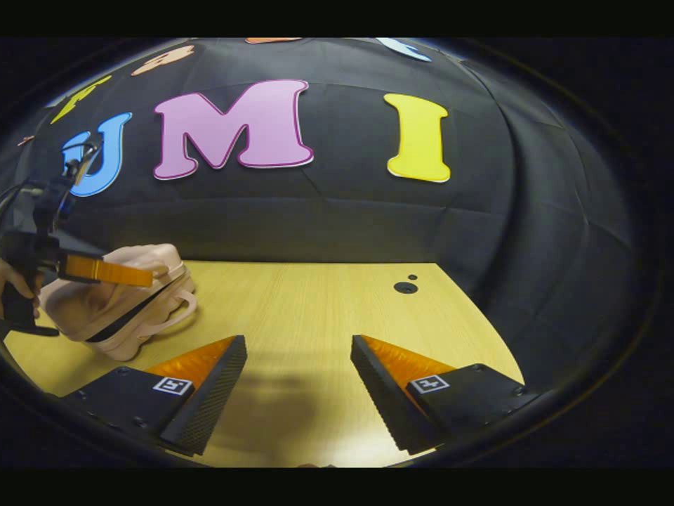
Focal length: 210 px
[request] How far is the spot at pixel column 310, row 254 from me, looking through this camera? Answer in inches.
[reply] Approx. 22.7 in.
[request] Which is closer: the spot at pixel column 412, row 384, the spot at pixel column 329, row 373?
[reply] The spot at pixel column 412, row 384.
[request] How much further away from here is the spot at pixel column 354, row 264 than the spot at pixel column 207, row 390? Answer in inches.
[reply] Approx. 20.5 in.
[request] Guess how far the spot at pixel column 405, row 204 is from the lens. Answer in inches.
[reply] Approx. 20.6 in.
